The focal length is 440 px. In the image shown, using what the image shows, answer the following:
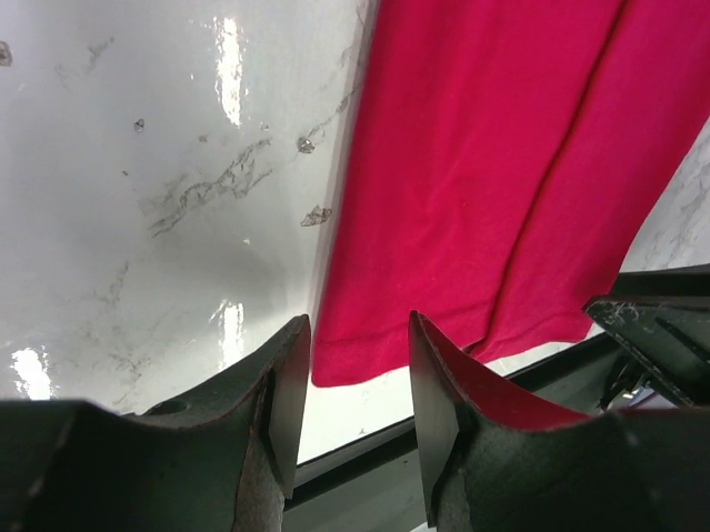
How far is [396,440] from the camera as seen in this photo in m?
0.266

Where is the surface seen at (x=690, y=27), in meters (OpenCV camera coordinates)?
(0.156, -0.111, 0.198)

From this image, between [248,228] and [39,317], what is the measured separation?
0.060 meters

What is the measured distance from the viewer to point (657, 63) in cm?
19.8

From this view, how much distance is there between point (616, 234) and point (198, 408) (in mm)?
267

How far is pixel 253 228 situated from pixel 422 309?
9.4 centimetres

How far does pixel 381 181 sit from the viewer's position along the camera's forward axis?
147 millimetres

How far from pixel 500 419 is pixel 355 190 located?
9.7cm

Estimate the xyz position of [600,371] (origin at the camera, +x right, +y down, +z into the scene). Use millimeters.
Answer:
(232, 100, 403)

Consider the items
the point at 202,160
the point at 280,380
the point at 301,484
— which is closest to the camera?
the point at 280,380

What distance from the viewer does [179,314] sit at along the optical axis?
13.7cm

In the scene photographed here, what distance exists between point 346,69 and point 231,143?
39 mm

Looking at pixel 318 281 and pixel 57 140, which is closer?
pixel 57 140

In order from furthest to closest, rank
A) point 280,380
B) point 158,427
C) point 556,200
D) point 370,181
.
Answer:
point 556,200
point 370,181
point 280,380
point 158,427

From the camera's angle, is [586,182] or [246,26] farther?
[586,182]

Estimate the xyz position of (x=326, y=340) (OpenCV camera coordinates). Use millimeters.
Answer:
(-11, 30, 174)

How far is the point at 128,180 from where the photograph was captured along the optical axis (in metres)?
0.109

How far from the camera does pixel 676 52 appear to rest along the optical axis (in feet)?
0.662

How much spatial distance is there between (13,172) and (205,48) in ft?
0.166

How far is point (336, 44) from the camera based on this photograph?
0.387 feet

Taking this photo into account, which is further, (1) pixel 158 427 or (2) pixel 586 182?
(2) pixel 586 182

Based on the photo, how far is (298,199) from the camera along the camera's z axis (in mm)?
138

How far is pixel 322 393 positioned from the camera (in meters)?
0.198
